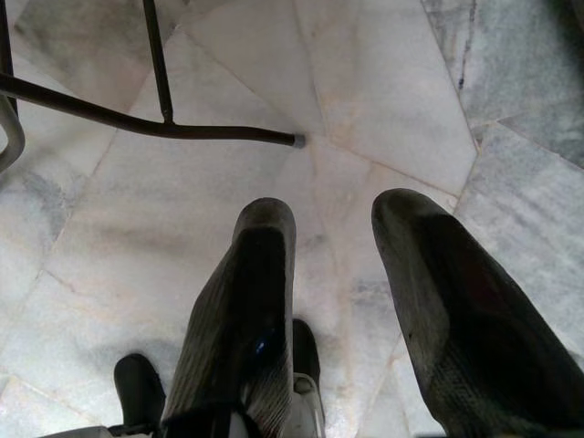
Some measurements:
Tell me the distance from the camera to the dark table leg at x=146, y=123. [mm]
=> 528
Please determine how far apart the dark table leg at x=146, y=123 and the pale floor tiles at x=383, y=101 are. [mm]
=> 428
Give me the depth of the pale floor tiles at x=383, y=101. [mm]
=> 699
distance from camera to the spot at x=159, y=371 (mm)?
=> 642
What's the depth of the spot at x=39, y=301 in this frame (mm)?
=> 675
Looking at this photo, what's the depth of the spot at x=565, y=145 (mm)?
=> 670
